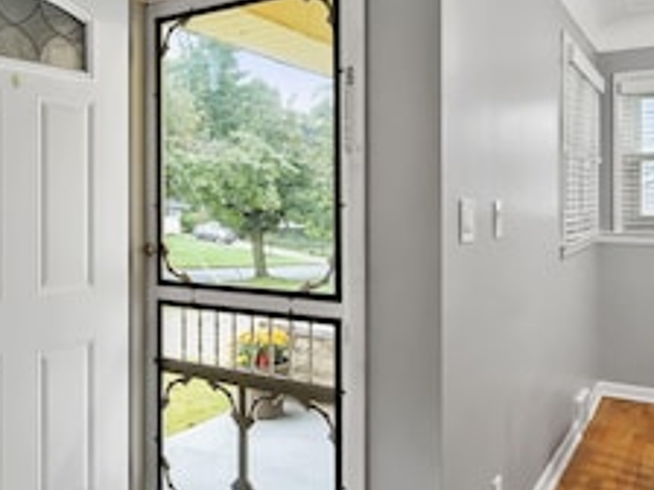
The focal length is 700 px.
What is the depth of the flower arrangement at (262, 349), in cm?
239.5
